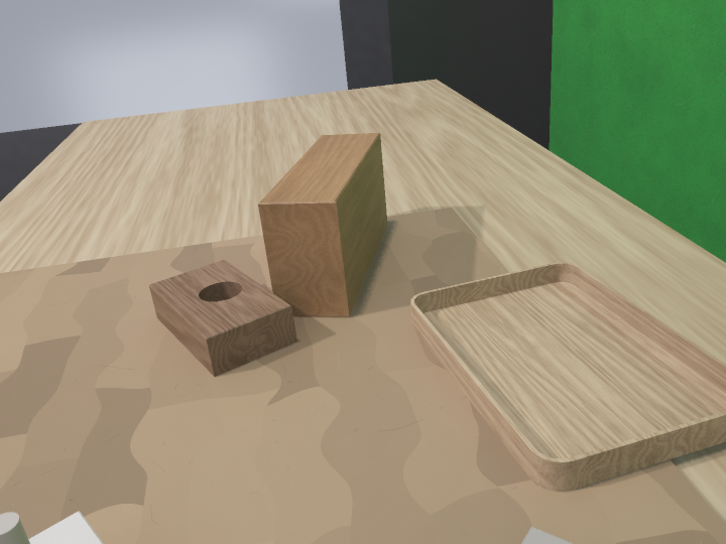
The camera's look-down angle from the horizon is 25°.
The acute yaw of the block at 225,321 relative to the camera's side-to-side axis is 55°.
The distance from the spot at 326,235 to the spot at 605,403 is 15.6 cm.
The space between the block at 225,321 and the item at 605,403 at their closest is 6.1 cm.
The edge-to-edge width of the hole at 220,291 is 2.3 cm.
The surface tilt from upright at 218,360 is 0°.
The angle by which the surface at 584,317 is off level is 0°.
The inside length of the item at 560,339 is 13.8 cm.
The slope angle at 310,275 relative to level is 90°.
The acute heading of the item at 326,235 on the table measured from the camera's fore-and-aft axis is 13°.
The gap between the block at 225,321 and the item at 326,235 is 0.5 cm.
